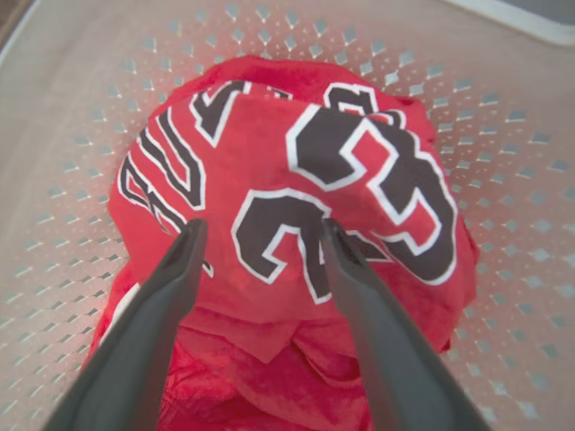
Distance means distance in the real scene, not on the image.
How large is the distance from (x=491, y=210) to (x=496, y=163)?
23 mm

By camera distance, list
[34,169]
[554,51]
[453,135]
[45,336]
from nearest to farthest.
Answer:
[554,51]
[34,169]
[453,135]
[45,336]

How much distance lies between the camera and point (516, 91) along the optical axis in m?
0.105

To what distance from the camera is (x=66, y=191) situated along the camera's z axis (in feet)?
0.459

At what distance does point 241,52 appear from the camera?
15.0cm

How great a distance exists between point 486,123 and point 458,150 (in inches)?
0.80

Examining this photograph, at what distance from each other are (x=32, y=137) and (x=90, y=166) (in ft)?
0.120

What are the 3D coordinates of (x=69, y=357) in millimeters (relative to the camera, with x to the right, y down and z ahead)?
(-143, 93, 182)

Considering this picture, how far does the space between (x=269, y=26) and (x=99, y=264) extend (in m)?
0.176

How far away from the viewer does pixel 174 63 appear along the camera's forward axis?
146 millimetres

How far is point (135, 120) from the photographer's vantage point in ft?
0.507

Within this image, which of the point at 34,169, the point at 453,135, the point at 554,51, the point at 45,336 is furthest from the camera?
the point at 45,336

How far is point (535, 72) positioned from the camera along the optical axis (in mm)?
96

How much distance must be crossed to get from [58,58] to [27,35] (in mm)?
14

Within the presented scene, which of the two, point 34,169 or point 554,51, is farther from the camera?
point 34,169

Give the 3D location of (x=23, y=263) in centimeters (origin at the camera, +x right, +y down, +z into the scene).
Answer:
(-12.9, 2.4, 13.3)

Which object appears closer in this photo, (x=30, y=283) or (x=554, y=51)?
(x=554, y=51)

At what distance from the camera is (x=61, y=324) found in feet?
0.563

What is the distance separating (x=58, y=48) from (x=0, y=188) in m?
0.060

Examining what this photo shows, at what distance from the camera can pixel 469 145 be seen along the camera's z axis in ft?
0.449

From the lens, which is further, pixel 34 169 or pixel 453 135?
pixel 453 135

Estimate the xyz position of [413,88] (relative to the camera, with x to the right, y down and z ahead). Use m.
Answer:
(0.057, -0.057, 0.132)

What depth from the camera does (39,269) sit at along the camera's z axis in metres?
0.144
